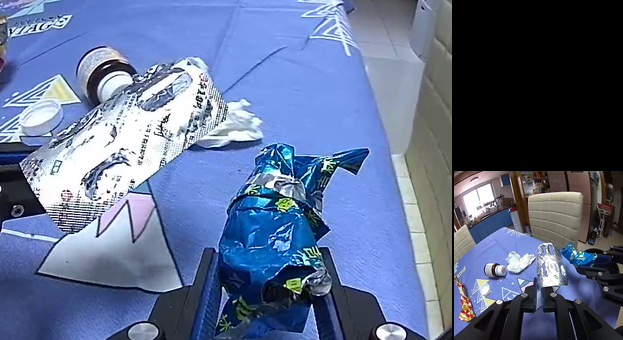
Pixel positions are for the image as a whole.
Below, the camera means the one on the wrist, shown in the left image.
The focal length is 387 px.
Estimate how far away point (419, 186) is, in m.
0.621
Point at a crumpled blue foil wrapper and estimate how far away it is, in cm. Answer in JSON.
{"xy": [274, 238], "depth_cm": 10.6}
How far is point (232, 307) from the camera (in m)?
0.110
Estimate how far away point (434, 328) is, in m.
0.462
